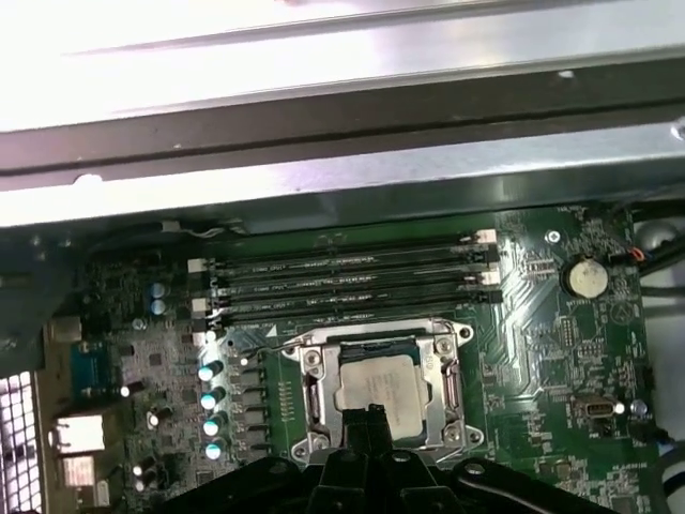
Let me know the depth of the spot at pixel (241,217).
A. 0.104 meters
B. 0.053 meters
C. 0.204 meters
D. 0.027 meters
C

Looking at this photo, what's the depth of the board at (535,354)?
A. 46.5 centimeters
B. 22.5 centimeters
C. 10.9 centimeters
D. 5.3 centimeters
B

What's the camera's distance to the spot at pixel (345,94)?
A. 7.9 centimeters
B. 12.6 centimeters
A

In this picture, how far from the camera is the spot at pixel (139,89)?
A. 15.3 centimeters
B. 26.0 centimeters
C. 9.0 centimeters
B

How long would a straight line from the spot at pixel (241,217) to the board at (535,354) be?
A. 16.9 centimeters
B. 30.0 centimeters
A

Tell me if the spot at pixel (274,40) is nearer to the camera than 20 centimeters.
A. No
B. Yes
A

